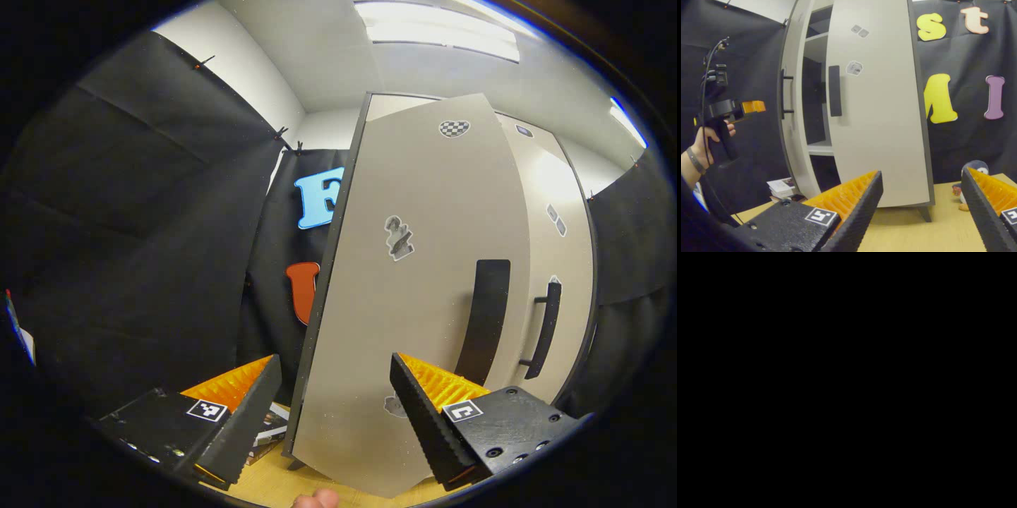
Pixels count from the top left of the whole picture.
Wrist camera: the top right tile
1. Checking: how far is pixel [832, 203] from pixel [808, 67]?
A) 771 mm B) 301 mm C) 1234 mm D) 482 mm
A) 771 mm
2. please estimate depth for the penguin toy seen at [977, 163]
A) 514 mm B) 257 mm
A) 514 mm
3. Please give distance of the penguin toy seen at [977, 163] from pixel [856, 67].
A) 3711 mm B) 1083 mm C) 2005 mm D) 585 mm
D) 585 mm
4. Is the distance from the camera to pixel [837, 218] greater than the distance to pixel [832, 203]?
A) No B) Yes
A) No
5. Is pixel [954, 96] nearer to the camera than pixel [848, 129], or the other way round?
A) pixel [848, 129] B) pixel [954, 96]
A) pixel [848, 129]
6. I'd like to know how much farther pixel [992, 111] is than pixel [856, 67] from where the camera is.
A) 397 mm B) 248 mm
B) 248 mm
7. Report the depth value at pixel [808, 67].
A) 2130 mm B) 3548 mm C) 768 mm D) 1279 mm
C) 768 mm
